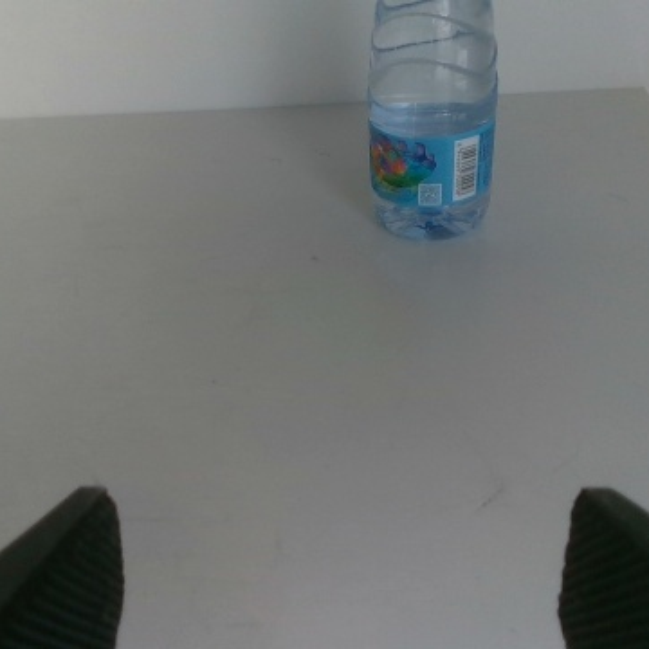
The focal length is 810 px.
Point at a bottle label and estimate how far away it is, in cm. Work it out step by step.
Position in the image: (431, 172)
Endpoints: (372, 166), (491, 164)
Size in pixels = sqrt((491 - 372)^2 + (166 - 164)^2) = 119 px
Actual size: about 6.4 cm
Depth = focal length * actual size / size in pixels = 810 * 6.4 / 119 = 43.6 cm
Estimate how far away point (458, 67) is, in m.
0.410
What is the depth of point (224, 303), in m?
0.419
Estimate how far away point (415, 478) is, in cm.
31.8
